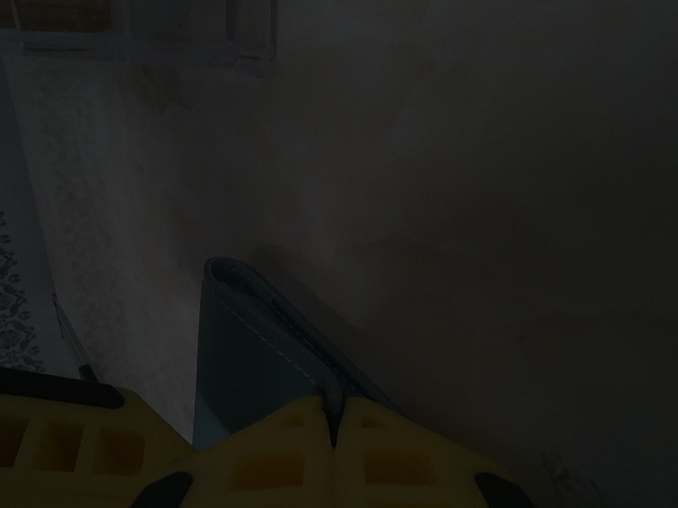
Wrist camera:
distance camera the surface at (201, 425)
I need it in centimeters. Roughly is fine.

15 centimetres

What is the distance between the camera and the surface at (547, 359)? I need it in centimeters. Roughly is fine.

6 centimetres

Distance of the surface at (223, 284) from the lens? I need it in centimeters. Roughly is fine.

12 centimetres

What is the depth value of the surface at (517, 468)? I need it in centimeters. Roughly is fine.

7 centimetres

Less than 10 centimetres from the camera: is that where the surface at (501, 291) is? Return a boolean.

True

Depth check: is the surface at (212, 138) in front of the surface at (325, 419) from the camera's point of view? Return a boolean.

False

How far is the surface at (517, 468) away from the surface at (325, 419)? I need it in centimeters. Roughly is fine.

3 centimetres

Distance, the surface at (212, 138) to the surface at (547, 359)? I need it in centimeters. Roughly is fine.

11 centimetres

